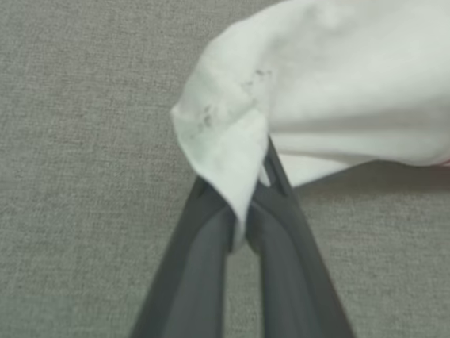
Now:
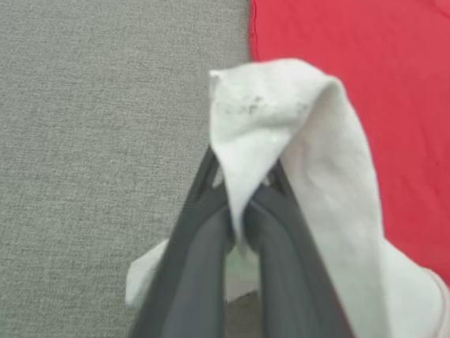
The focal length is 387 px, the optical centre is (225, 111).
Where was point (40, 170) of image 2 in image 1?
[127, 77]
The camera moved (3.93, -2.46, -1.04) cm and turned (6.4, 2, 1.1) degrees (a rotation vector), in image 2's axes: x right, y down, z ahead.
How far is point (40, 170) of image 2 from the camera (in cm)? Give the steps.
Match in image 1: (127, 77)
Lens distortion: small
Without the rotation = (127, 77) rotated by (-6.4, -2, -1.1) degrees = (113, 122)
Disparity in x = 113 - 40 = 73 px
Pixels from centre = 113 - 225 = -112 px
Depth = (focal length · move right - pixels from centre · move ahead) / disparity = (387 · 3.93 - (-112) · (-1.04)) / 73 = (1520.91 - 116.48) / 73 = 1404.43 / 73 = 19.2 cm
